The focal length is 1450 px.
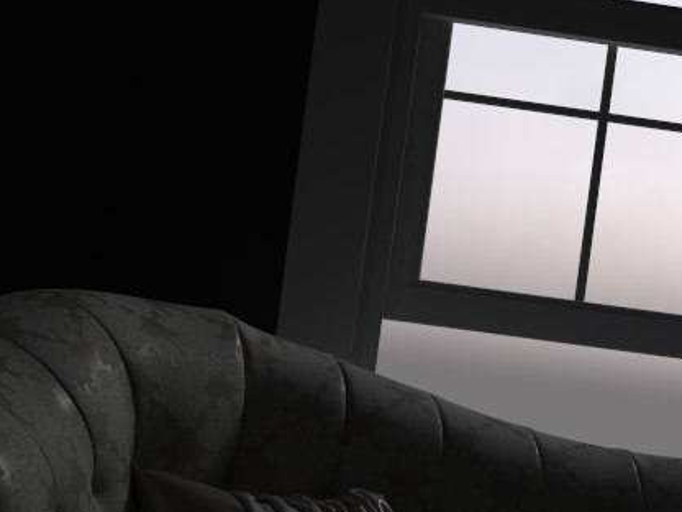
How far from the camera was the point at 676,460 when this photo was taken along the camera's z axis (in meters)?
2.98

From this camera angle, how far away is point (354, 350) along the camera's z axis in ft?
11.2

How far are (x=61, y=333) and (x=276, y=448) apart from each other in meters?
0.52

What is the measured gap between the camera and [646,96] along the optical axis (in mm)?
3524

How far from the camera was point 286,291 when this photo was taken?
339cm

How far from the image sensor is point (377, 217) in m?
3.45

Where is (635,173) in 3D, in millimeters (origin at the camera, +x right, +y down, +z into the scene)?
(712, -200, 3511)

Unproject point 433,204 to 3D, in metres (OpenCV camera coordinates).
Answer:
(0.22, -0.12, 3.51)

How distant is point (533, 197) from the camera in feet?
11.5

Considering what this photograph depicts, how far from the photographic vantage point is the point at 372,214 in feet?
11.3

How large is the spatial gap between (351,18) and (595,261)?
2.67ft

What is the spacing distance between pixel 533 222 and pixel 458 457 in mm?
855

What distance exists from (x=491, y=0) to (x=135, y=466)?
1.53 meters

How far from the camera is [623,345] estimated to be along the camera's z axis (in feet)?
11.3

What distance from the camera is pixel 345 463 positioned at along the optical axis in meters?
2.78

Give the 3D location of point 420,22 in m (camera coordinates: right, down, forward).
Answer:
(0.19, -0.54, 3.46)

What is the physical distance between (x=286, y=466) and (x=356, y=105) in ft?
3.35
